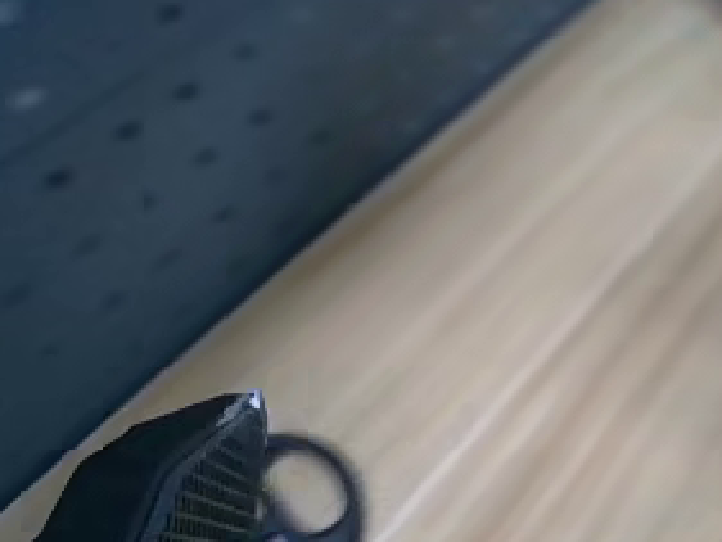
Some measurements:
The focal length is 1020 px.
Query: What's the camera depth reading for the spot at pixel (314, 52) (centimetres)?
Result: 33.2
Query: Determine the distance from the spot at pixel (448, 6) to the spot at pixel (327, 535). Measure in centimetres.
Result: 20.3
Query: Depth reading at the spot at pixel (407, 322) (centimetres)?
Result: 34.2
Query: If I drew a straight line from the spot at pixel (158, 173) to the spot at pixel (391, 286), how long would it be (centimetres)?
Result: 9.5
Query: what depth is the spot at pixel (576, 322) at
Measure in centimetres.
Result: 33.7
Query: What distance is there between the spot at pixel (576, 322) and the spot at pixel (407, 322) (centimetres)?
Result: 5.7
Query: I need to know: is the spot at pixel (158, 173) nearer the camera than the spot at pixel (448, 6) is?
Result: yes
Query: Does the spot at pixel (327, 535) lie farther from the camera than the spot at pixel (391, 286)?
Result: no
